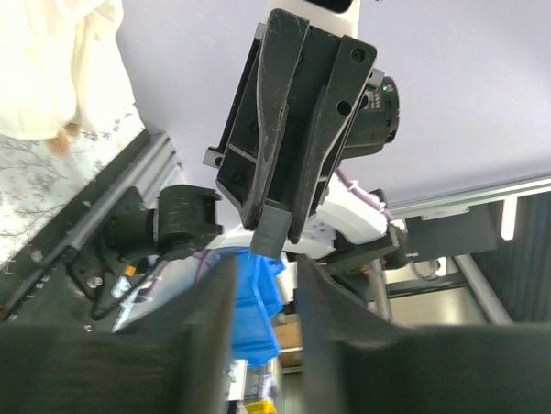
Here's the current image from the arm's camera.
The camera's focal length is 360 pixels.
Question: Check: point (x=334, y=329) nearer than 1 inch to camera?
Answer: No

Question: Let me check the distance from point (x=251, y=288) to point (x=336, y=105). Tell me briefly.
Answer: The Euclidean distance from point (x=251, y=288) to point (x=336, y=105) measures 24.2 inches.

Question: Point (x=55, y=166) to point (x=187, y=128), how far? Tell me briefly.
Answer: The straight-line distance between point (x=55, y=166) and point (x=187, y=128) is 13.9 inches.

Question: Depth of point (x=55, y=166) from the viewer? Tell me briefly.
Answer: Along the camera's viewing axis, point (x=55, y=166) is 16.3 inches out.

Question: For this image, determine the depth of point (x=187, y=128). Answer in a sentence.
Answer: Relative to the camera, point (x=187, y=128) sits at a depth of 29.1 inches.

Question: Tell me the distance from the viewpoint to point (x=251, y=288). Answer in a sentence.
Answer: From the look of it, point (x=251, y=288) is 29.6 inches from the camera.

